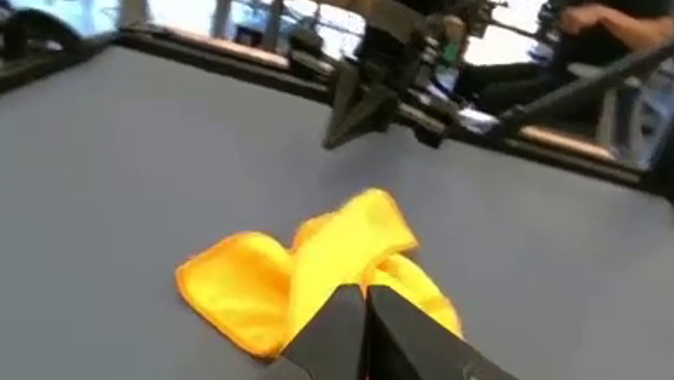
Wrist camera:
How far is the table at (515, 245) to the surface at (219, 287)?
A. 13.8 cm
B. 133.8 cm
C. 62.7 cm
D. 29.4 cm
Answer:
D. 29.4 cm
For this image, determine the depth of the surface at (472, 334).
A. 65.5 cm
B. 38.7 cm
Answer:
B. 38.7 cm
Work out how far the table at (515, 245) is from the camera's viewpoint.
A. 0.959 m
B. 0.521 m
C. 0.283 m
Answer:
B. 0.521 m
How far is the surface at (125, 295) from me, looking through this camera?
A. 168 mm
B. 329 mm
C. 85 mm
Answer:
B. 329 mm
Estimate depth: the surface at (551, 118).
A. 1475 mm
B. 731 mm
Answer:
B. 731 mm
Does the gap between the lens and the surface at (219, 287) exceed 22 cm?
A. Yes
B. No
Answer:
A. Yes
